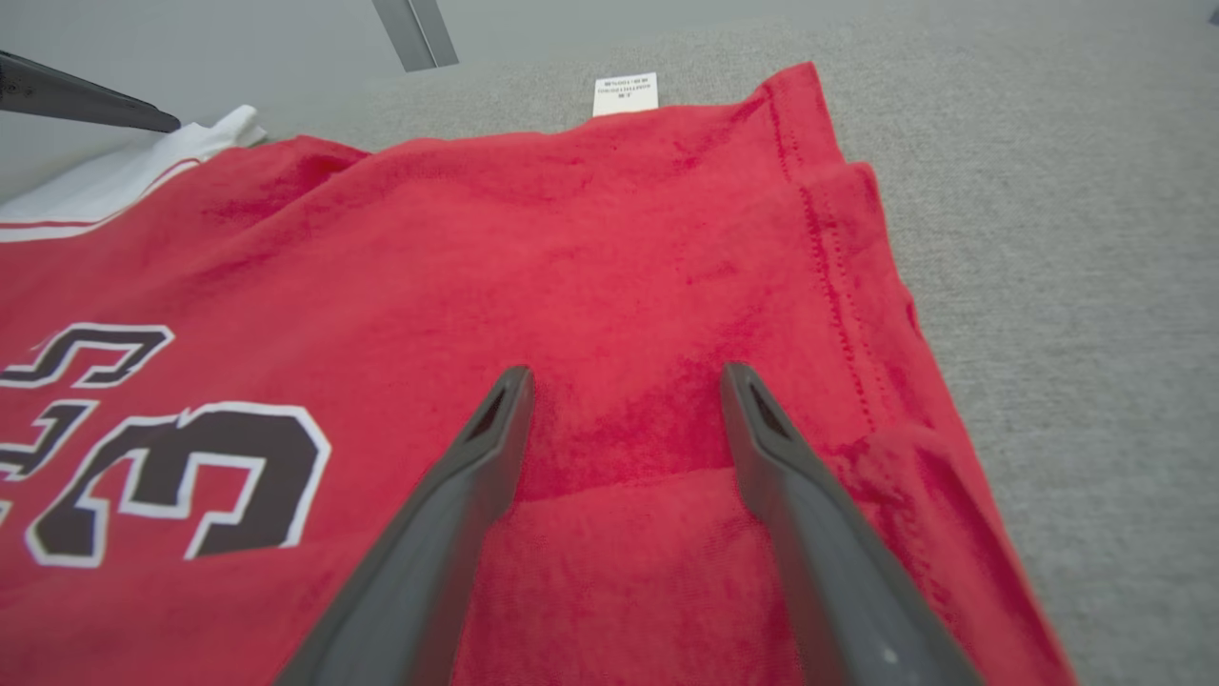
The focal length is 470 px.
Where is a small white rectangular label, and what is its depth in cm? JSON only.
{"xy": [623, 94], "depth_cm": 19.3}
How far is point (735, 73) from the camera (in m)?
0.213
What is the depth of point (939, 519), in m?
0.085
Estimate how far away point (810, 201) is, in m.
0.130
